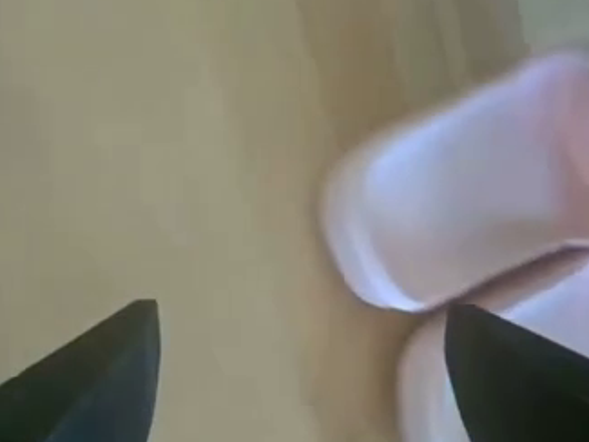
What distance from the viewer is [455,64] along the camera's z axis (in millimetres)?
306

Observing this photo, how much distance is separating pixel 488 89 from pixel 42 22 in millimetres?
196

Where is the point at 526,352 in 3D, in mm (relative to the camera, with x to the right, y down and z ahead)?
(33, 19, 85)

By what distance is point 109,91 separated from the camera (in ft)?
0.71

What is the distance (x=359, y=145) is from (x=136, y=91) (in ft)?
0.34

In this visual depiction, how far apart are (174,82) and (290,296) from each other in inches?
3.93

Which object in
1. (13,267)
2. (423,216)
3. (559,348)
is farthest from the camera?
(423,216)

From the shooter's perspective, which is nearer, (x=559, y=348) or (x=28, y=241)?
(x=559, y=348)

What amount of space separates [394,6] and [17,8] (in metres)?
0.17

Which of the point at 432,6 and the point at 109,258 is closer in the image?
the point at 109,258

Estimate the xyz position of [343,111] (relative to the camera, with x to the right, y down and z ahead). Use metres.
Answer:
(0.022, -0.050, 0.270)

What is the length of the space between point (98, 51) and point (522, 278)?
0.22 m

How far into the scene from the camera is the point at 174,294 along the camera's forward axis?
0.741ft

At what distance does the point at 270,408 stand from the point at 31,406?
0.625 ft

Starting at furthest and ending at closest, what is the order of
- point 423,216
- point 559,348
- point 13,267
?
point 423,216, point 13,267, point 559,348

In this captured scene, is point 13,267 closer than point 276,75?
Yes

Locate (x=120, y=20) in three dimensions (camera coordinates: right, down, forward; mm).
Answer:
(-66, -76, 221)

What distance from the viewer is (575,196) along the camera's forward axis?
12.20 inches

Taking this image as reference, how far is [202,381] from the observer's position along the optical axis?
229 mm

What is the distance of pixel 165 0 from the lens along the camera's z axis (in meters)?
0.23

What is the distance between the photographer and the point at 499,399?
0.298 ft

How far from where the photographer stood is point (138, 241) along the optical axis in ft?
0.72

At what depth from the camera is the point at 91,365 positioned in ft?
0.24
